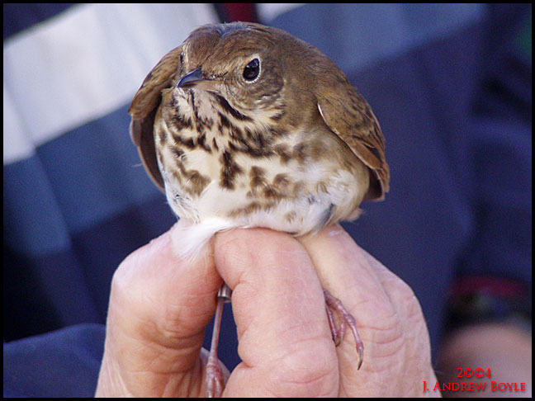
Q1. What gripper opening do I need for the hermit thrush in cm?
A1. 6.2 cm

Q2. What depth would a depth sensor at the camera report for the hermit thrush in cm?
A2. 21.8 cm

